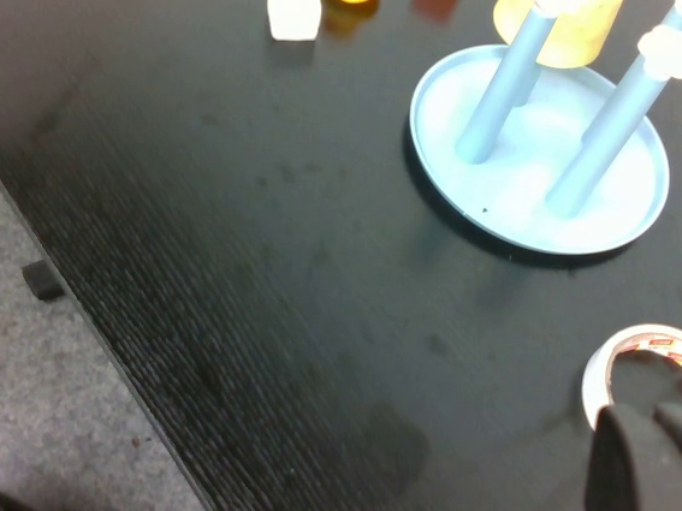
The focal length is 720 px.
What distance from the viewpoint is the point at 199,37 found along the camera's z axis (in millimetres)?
511

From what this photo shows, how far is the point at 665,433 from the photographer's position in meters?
0.100

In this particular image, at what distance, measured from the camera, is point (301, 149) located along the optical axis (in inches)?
18.72

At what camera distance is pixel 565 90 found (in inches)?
21.72

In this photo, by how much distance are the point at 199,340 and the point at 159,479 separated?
0.634 meters

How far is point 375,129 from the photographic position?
49.7cm

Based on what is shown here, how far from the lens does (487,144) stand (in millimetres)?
485

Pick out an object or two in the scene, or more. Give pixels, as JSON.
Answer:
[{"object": "cup", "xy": [579, 16]}]

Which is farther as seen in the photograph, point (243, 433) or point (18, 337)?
point (18, 337)

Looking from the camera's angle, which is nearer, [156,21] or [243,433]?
[243,433]

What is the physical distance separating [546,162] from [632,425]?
0.431 m

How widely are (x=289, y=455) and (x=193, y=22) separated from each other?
1.033ft

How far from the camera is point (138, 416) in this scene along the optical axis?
0.995 m

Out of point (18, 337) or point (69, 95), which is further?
point (18, 337)

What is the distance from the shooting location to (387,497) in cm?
36.9

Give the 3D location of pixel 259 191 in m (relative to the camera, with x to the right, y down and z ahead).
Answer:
(-0.051, -0.040, 0.452)

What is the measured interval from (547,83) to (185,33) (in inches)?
10.60

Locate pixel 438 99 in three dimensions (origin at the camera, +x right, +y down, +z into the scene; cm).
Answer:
(7.0, -11.2, 52.1)
